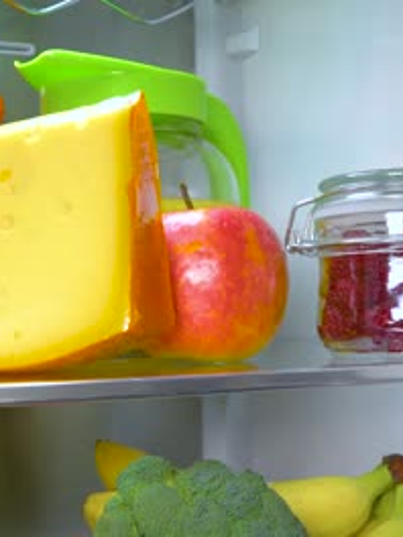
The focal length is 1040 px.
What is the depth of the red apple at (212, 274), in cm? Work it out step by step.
Endpoints: (220, 205), (220, 361)
Real span ~ 12.8 cm
Span in the image = 361 - 205 = 156 px
Distance = focal length * real span / span in the image = 1040 * 12.8 / 156 = 85.3 cm
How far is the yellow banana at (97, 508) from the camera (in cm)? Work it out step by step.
Endpoints: (113, 491), (90, 528)
Real span ~ 4.0 cm
Span in the image = sqrt((113 - 90)**2 + (528 - 491)**2) = 44 px
Distance = focal length * real span / span in the image = 1040 * 4.0 / 44 = 94.5 cm
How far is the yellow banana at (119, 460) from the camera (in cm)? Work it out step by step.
Endpoints: (94, 454), (147, 454)
Real span ~ 5.1 cm
Span in the image = 147 - 94 = 53 px
Distance = focal length * real span / span in the image = 1040 * 5.1 / 53 = 100.1 cm
